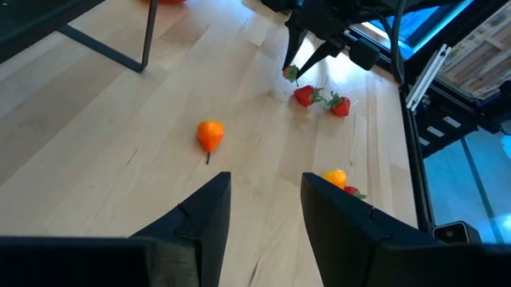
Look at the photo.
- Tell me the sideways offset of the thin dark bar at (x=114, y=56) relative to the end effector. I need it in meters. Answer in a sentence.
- With respect to the gripper tips, the lateral displacement of the thin dark bar at (x=114, y=56) is 0.174 meters left.
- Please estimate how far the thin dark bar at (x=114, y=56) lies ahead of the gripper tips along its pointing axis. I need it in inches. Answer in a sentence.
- Only counting the approach direction, the thin dark bar at (x=114, y=56) is forward of the fingertip plane by 10.8 inches.
